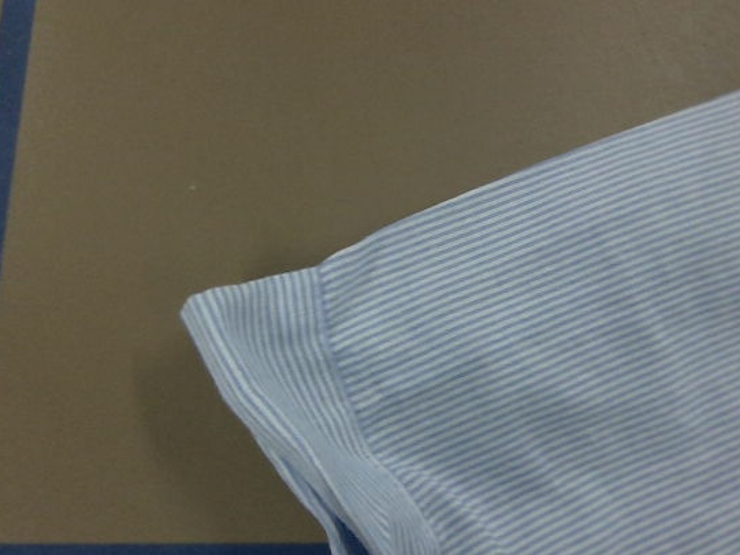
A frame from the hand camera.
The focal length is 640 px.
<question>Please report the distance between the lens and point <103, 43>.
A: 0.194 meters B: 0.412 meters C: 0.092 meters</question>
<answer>A: 0.194 meters</answer>
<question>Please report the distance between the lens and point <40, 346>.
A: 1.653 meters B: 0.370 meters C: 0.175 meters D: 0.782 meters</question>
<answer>C: 0.175 meters</answer>
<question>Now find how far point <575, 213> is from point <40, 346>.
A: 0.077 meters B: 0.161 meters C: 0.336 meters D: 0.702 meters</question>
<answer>B: 0.161 meters</answer>
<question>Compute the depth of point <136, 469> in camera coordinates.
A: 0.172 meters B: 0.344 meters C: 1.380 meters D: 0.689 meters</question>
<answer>A: 0.172 meters</answer>
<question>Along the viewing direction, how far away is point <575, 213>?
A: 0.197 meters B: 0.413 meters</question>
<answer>A: 0.197 meters</answer>
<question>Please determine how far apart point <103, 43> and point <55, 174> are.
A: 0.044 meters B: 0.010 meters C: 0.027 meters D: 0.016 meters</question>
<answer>A: 0.044 meters</answer>
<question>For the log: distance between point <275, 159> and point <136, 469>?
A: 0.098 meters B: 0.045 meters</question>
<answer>A: 0.098 meters</answer>
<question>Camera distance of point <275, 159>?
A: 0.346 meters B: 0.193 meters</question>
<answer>B: 0.193 meters</answer>
